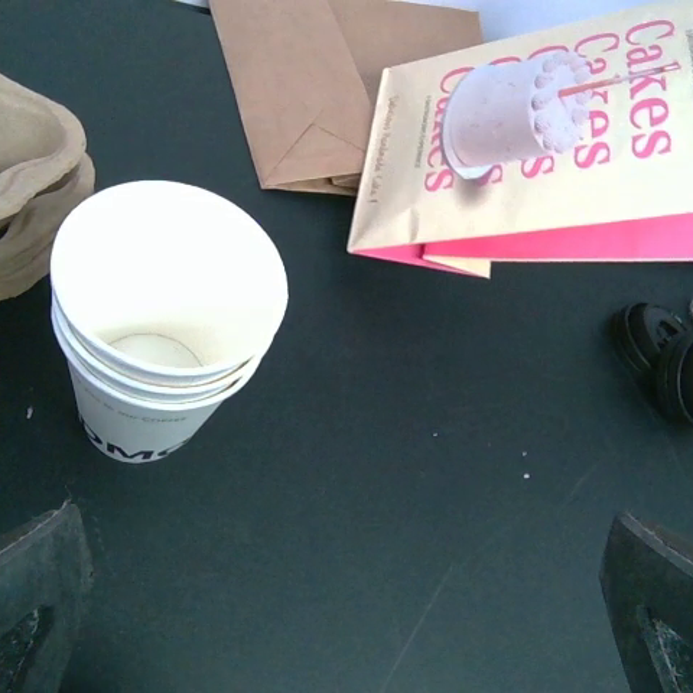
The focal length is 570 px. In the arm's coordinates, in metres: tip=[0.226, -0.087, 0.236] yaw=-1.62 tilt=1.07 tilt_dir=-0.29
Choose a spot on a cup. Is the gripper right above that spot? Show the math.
Cup: at (171, 282)
Spot straight below the gripper: (157, 652)
Error right in the image ~ -0.034 m (measured parallel to the ground, though from here the point appears right of the landing spot)
Error up in the image ~ 0.151 m
Image right, in the arm's axes = (cos(yaw), sin(yaw)) = (cos(-1.62), sin(-1.62)) = (-0.049, -0.999)
Image up, in the arm's axes = (-sin(yaw), cos(yaw)) = (0.999, -0.049)
Move = error right * image right + error up * image up = -0.034 * (-0.049, -0.999) + 0.151 * (0.999, -0.049) = (0.153, 0.027) m
New position = tip + move = (0.226, -0.087) + (0.153, 0.027) = (0.379, -0.060) m
Length of the move = sqrt(0.153**2 + 0.027**2) = 0.155 m
Lined up (within 0.02 m)? 0.155 >= 0.02, so no
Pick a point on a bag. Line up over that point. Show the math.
Bag: at (667, 172)
Spot straight below the gripper: (157, 652)
Error right in the image ~ 0.228 m
Error up in the image ~ 0.255 m
Image right, in the arm's axes = (cos(yaw), sin(yaw)) = (cos(-1.62), sin(-1.62)) = (-0.049, -0.999)
Image up, in the arm's axes = (-sin(yaw), cos(yaw)) = (0.999, -0.049)
Move = error right * image right + error up * image up = 0.228 * (-0.049, -0.999) + 0.255 * (0.999, -0.049) = (0.244, -0.240) m
New position = tip + move = (0.226, -0.087) + (0.244, -0.240) = (0.470, -0.327) m
Length of the move = sqrt(0.244**2 + (-0.240)**2) = 0.342 m
Lined up before the move (within 0.02 m)? 0.342 >= 0.02, so no
